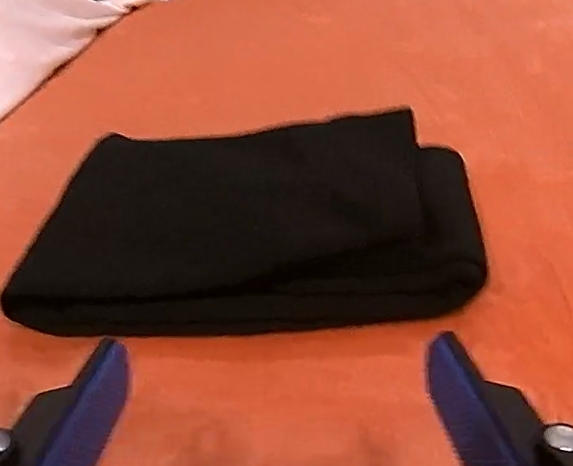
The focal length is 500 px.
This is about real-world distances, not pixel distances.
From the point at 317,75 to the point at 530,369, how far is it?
0.504 metres

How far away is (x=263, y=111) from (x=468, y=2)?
1.890 ft

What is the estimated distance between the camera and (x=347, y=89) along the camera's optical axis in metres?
0.596

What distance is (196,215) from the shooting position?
0.349 metres

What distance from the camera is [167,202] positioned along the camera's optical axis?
0.369 meters

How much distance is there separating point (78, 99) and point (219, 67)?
0.263 metres

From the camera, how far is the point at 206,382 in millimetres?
278

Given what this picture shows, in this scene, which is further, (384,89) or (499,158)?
(384,89)

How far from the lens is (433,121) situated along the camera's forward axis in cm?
48.9

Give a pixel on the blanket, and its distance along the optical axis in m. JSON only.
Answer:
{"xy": [561, 169], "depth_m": 0.383}

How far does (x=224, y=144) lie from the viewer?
0.411 metres

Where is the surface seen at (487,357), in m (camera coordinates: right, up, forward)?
(0.112, -0.070, 0.257)

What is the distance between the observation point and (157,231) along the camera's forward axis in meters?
0.345

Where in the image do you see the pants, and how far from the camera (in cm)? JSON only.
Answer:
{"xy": [247, 232], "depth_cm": 32.2}

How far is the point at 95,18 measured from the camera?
124.8 centimetres

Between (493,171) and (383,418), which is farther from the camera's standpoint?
(493,171)

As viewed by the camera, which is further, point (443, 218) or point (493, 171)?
point (493, 171)

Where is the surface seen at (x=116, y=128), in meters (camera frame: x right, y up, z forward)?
(-0.231, 0.140, 0.640)

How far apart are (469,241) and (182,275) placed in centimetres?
17.8
